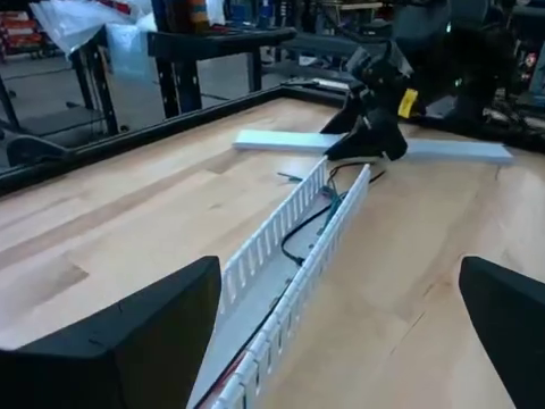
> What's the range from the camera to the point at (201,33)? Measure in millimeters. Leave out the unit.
1455
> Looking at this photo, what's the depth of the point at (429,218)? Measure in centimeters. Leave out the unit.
37.6
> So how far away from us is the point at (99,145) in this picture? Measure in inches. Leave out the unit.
20.3
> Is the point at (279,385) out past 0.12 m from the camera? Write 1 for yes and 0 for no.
1
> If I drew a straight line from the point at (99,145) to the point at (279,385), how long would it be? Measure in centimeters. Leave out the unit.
41.8
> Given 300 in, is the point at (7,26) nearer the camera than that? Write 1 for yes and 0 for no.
1
